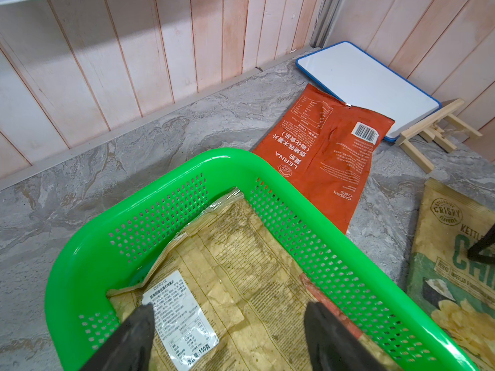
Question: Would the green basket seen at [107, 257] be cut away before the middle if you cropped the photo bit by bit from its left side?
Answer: yes

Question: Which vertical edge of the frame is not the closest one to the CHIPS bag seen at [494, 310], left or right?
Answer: left

